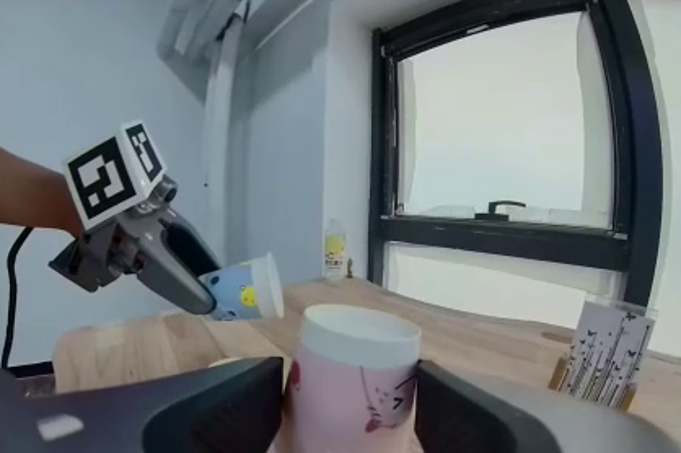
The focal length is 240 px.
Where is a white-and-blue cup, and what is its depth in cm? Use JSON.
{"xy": [245, 289], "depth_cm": 23.0}
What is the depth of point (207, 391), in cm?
5.3
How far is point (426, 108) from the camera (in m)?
0.921
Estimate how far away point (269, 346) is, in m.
0.386
